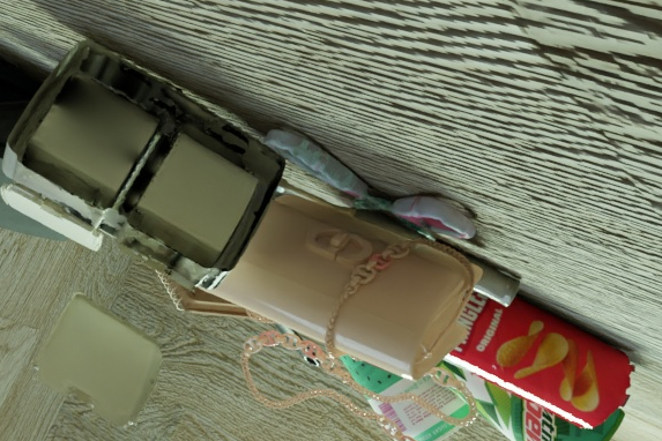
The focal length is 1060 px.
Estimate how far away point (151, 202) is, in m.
0.556
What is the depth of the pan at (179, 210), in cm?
83.9
